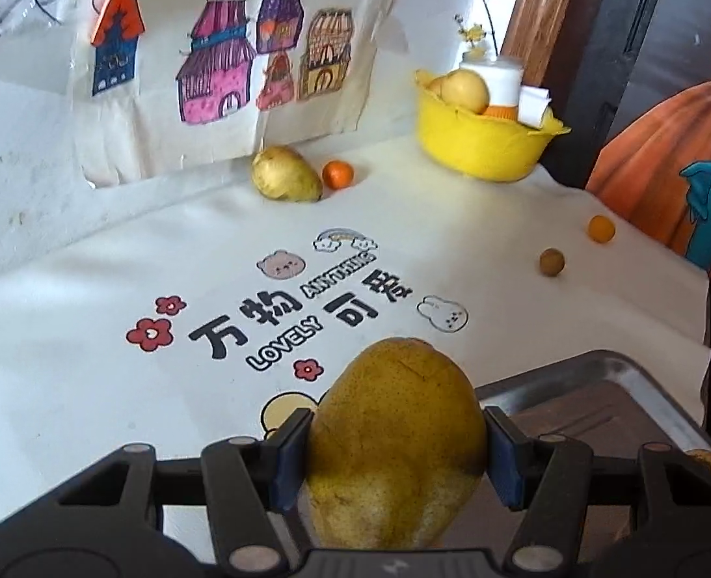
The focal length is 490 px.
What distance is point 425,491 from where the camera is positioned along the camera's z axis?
0.109 m

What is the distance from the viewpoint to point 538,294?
1.376 ft

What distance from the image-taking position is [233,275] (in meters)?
0.356

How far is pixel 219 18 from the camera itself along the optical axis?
34.3 centimetres

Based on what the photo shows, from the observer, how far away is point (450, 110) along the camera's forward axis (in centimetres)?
52.8

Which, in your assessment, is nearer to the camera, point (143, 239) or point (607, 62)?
point (143, 239)

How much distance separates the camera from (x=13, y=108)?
9.92 inches

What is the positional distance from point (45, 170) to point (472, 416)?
338mm

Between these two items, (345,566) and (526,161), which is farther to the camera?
(526,161)

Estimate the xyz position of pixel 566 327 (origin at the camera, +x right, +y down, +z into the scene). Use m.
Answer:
(0.180, 0.032, 0.386)

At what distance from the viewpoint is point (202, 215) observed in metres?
0.411

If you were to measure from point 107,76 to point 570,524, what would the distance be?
37.4cm

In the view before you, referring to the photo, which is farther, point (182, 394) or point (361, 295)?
point (361, 295)

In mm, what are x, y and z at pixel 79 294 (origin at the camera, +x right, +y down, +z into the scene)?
(-196, 3, 302)

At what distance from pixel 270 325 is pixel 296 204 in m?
0.174

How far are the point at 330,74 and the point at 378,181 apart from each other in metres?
0.133

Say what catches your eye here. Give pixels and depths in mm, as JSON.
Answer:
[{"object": "pear", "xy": [285, 174], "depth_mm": 429}, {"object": "yellow mango", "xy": [399, 437], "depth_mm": 114}, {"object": "steel tray", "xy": [600, 371], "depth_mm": 331}, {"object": "white cloth", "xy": [67, 345], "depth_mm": 266}]

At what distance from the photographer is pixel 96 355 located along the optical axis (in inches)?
10.48
